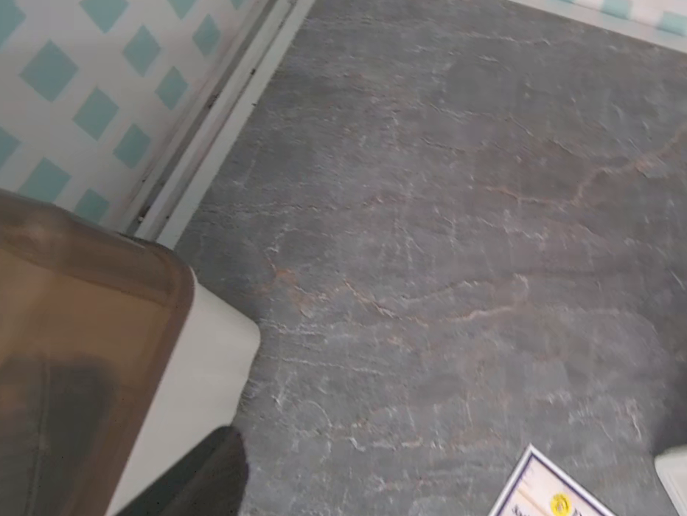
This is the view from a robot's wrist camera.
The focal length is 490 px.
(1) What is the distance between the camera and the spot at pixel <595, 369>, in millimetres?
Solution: 338 millimetres.
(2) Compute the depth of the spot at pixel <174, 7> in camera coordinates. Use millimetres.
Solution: 454 millimetres.
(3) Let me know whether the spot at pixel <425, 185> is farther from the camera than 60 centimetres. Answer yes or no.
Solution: No.
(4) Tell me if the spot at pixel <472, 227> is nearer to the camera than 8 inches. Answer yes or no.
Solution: No.
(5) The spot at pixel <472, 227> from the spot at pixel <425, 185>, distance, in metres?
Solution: 0.051 metres.
